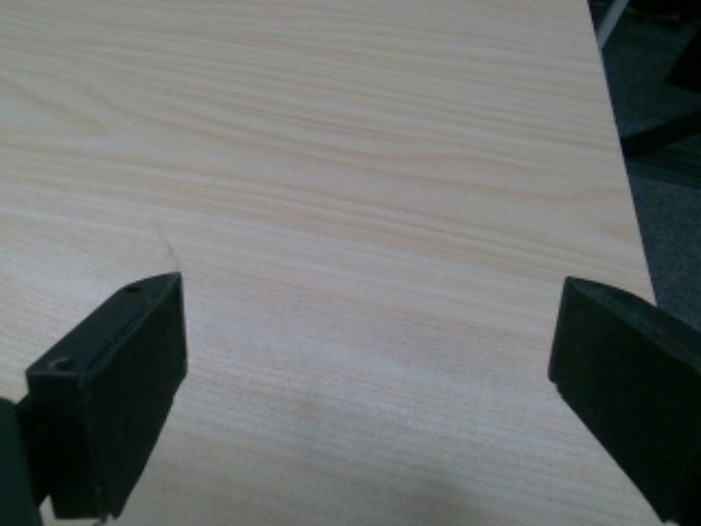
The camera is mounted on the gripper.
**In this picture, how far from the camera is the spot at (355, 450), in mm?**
Relative to the camera, the spot at (355, 450) sits at a depth of 127 mm.

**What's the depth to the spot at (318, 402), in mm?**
Relative to the camera, the spot at (318, 402) sits at a depth of 134 mm.

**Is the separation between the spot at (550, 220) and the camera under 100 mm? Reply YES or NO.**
NO.

